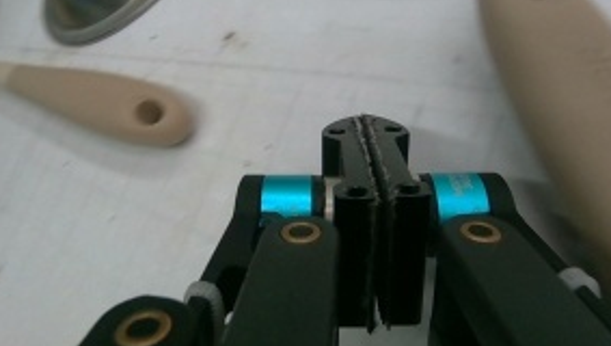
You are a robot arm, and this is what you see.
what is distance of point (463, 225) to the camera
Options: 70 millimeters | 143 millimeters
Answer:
70 millimeters
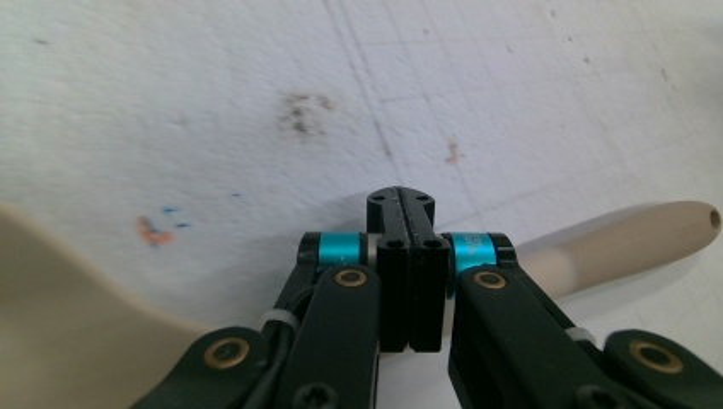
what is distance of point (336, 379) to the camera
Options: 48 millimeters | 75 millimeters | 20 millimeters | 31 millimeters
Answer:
48 millimeters
